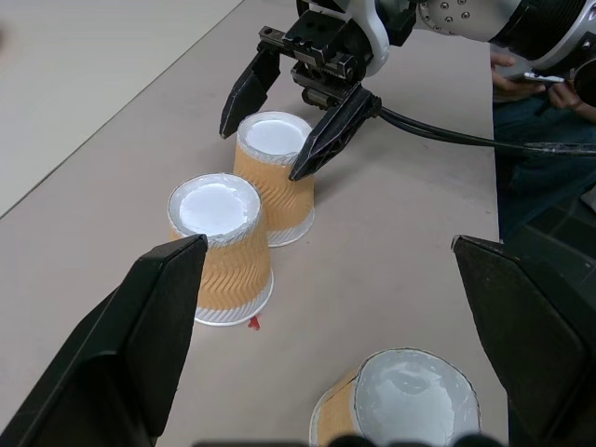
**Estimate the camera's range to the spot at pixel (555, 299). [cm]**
Its depth is about 6.7 cm.

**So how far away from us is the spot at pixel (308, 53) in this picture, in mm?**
254 mm or so.

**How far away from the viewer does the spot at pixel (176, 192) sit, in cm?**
Depth: 22.1 cm.

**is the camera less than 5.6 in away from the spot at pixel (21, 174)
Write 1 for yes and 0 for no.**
0

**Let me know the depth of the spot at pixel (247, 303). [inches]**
I'd say 9.7 in.

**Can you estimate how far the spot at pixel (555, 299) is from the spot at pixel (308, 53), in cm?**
Looks like 23.3 cm.

